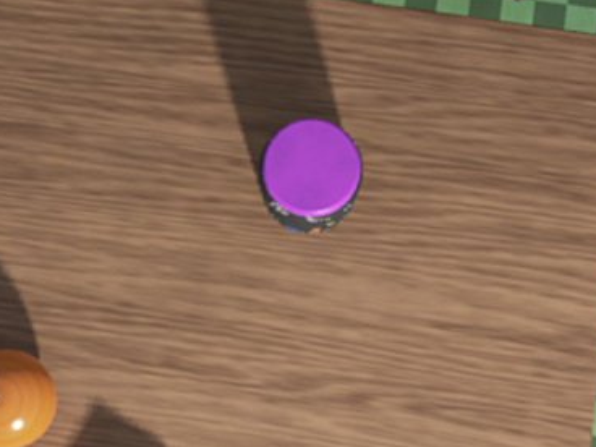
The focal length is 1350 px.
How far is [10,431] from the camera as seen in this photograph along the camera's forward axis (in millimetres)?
977

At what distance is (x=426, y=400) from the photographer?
1.043m

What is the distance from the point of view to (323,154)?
949 mm

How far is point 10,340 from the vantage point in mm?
1045

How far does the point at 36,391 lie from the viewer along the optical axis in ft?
3.227

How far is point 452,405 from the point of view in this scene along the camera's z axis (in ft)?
3.421
